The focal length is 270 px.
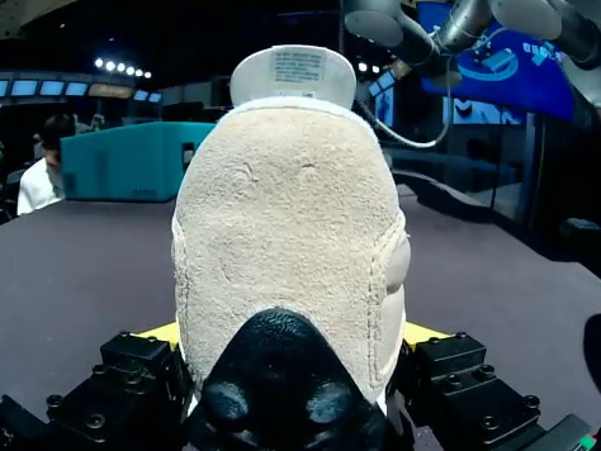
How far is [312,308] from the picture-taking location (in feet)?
0.215

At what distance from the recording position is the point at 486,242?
0.966 ft

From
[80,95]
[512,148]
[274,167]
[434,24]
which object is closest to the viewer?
[274,167]

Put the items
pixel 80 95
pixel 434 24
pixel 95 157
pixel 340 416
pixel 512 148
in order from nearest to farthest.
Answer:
1. pixel 340 416
2. pixel 95 157
3. pixel 434 24
4. pixel 512 148
5. pixel 80 95

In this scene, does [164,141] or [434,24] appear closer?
[164,141]

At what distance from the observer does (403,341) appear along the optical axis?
0.270 feet

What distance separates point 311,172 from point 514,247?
0.355m

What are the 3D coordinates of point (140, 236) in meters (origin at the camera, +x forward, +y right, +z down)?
(0.281, -0.192, 0.014)

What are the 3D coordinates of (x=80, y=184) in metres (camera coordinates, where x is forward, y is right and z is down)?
(0.418, -0.459, -0.083)

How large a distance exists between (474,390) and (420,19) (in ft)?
6.090

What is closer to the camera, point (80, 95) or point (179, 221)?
point (179, 221)

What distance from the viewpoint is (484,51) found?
3.446ft

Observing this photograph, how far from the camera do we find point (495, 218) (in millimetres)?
400

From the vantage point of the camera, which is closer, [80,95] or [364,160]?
[364,160]

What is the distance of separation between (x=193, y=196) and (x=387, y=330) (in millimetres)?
68

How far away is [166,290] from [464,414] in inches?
7.97

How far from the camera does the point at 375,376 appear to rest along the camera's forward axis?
0.066 m

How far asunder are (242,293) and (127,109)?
632.7 centimetres

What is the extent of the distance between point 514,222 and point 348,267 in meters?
0.499

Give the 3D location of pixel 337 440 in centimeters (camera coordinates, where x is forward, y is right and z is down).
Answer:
(4.6, 0.9, 4.9)

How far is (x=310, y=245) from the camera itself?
68mm

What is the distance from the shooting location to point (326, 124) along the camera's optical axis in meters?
0.071

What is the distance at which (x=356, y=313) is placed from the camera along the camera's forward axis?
67 millimetres
